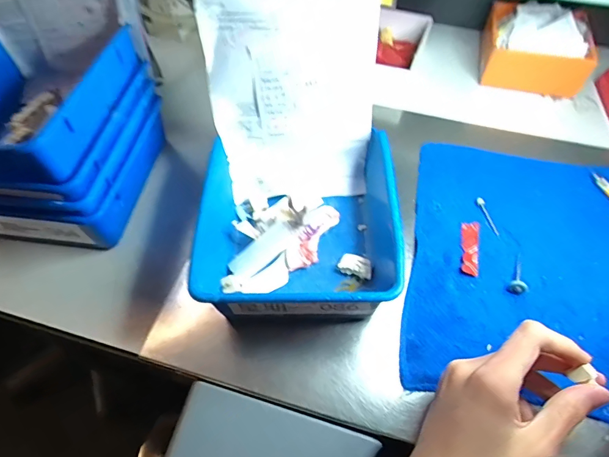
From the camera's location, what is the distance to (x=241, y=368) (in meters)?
0.328

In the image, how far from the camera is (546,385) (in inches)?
11.35

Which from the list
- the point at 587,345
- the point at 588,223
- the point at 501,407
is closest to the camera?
the point at 501,407

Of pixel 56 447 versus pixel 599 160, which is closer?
pixel 599 160

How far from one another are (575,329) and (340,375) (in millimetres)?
203

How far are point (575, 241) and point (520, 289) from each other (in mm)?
103

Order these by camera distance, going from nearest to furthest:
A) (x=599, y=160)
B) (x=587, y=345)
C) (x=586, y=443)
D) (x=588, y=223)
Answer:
(x=586, y=443), (x=587, y=345), (x=588, y=223), (x=599, y=160)

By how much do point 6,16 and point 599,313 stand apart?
60.2 cm

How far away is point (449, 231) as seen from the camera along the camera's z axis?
0.391 meters

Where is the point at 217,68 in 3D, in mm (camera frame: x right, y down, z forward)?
(-77, -142, 354)

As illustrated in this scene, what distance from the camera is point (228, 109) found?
1.238 feet

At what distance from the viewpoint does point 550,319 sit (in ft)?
1.125

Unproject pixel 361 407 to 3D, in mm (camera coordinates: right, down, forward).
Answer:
(45, 139, 311)

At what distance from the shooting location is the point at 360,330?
1.114 ft

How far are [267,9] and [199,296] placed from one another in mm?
235

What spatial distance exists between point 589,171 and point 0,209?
1.875 ft

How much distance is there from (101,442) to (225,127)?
3.801 feet

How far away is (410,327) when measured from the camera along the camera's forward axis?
1.113ft

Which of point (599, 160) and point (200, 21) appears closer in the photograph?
point (200, 21)

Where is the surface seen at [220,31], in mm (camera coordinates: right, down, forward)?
(-71, -166, 337)

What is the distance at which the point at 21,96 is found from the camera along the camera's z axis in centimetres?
41.5

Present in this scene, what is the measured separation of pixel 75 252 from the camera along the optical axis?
421mm

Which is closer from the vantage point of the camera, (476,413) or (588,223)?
(476,413)
